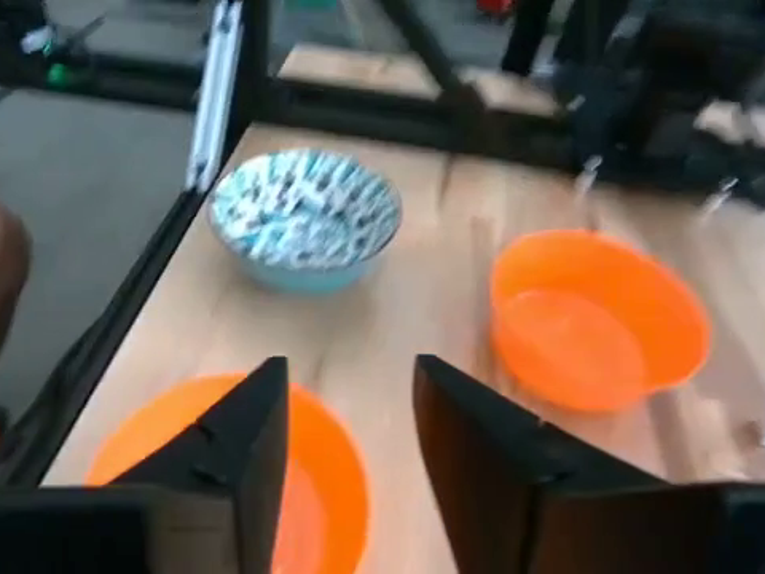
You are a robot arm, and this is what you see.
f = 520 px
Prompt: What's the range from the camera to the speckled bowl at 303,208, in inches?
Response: 15.0 inches

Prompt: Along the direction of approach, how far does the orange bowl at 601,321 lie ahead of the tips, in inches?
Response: 8.6 inches

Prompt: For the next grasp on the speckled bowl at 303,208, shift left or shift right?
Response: Left

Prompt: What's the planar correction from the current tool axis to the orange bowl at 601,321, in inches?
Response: Right 7.3 inches / down 3.4 inches

